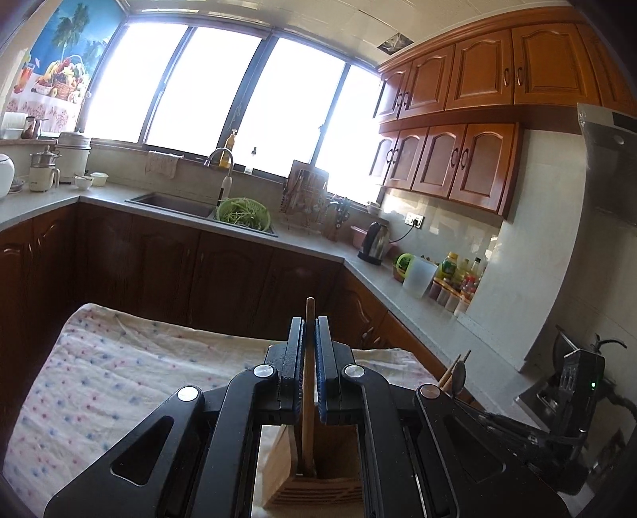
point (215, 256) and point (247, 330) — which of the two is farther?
point (247, 330)

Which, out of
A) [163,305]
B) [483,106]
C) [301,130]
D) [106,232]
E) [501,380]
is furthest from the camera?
[301,130]

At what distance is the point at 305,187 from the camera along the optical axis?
1447mm

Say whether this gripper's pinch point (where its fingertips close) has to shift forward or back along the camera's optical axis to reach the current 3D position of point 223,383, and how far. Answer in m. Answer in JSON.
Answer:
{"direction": "forward", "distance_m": 0.212}

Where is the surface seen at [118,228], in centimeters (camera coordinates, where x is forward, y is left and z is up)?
(90.2, 88.0, 15.3)

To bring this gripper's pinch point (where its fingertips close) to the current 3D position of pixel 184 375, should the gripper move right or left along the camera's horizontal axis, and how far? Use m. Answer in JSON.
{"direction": "left", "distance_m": 0.191}

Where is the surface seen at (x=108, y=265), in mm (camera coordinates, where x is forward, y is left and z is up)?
(939, 988, -22)

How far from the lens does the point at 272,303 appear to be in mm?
1233

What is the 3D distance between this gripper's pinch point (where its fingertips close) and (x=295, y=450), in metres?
0.12

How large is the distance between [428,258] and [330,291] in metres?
0.64

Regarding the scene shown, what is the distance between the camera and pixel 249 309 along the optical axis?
3.985 feet

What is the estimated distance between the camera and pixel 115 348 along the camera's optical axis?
11.73 inches

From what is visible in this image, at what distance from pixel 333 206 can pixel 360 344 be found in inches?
36.15

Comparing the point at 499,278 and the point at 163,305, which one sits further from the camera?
the point at 163,305

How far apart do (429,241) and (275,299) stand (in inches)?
39.01

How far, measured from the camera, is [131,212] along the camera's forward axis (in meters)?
0.90

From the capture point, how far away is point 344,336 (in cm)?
107.1

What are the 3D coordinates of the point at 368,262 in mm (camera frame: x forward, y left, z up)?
(1330, -340, -4)

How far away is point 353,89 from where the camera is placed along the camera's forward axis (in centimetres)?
162.5

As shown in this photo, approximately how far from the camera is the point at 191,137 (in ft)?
4.85

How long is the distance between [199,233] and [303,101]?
130.3 centimetres

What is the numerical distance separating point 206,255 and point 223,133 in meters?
0.99

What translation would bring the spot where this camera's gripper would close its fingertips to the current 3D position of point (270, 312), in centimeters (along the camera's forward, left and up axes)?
(111.9, 18.4, -23.1)

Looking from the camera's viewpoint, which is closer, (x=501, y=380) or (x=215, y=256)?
(x=501, y=380)

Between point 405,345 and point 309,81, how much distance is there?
1873mm

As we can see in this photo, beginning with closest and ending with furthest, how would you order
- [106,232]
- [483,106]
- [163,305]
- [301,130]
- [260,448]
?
[260,448]
[483,106]
[106,232]
[163,305]
[301,130]

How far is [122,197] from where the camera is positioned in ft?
3.20
